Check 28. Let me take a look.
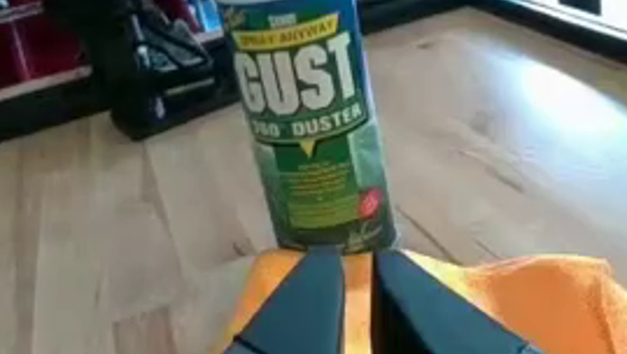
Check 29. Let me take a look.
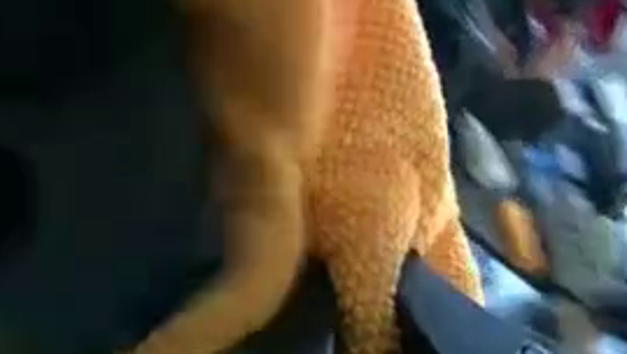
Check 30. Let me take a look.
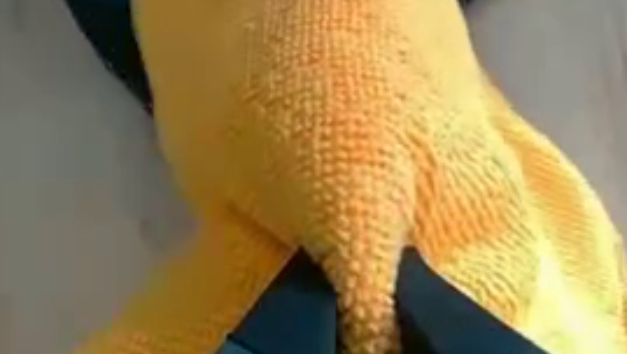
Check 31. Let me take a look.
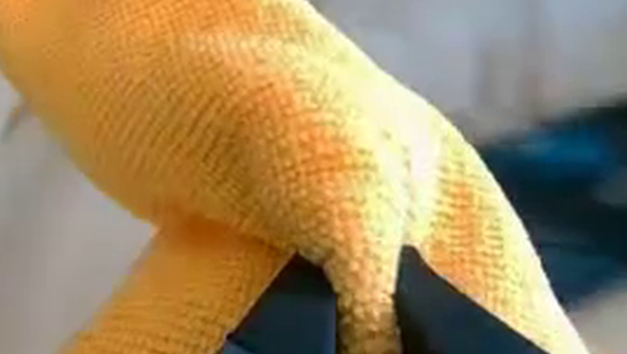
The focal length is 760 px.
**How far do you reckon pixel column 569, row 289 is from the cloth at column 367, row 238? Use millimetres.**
That's roughly 207 mm.

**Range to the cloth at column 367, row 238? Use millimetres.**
Somewhere near 91 mm.

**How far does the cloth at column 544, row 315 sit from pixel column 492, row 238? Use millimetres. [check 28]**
Approximately 93 mm.

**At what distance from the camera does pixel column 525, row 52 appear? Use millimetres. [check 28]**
633 mm from the camera.

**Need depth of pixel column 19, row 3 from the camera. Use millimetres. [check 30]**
That's 269 mm.

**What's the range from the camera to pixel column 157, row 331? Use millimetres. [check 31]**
About 98 mm.

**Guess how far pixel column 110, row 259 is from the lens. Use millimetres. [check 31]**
Maybe 286 mm.

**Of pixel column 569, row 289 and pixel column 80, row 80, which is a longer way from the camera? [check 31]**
Pixel column 569, row 289 is farther.

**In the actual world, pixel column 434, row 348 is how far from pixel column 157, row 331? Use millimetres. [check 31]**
My estimate is 40 mm.

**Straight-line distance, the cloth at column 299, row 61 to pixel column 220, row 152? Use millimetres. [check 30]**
Roughly 19 mm.

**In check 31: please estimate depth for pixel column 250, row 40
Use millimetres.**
It's roughly 110 mm from the lens.

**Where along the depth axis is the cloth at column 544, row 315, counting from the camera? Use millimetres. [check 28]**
I'd estimate 312 mm.

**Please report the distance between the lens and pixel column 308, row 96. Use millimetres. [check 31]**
Close to 102 mm.

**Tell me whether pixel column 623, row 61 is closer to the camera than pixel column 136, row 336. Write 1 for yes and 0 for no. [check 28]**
0

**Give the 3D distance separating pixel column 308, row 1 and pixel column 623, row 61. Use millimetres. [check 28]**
About 329 mm.

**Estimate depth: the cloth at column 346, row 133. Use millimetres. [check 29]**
Roughly 95 mm.

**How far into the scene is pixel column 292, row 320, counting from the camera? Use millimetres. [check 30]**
79 mm or so.

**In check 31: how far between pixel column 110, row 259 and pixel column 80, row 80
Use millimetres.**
Approximately 187 mm.

